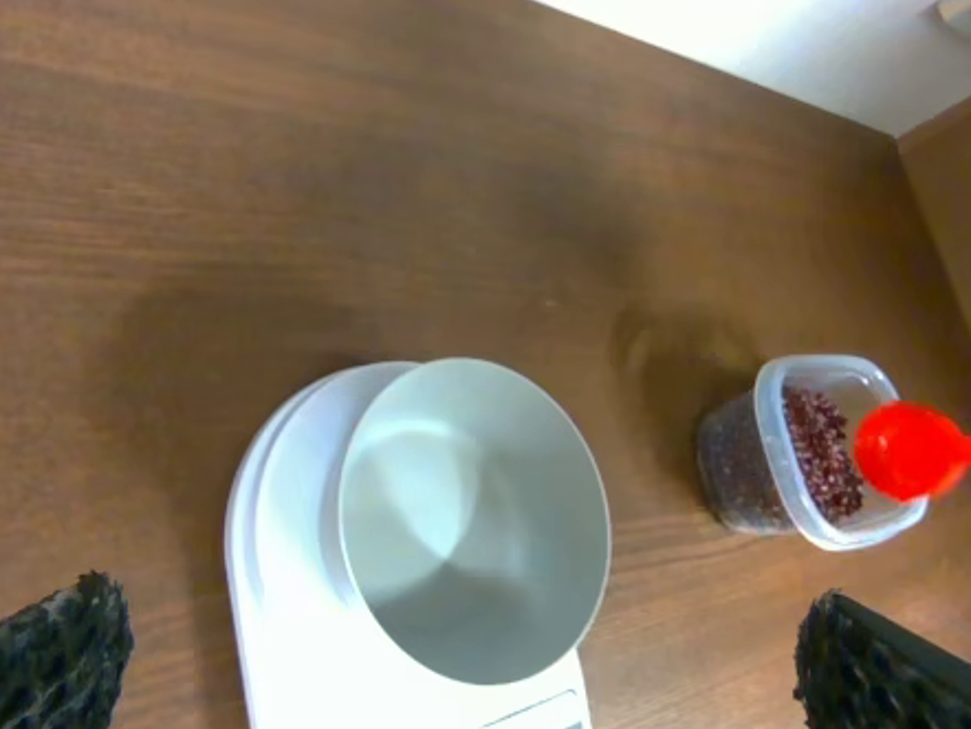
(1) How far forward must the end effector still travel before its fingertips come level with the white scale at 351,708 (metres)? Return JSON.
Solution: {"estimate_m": 0.116}
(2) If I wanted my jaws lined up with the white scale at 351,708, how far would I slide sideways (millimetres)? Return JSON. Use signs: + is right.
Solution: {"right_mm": -47}
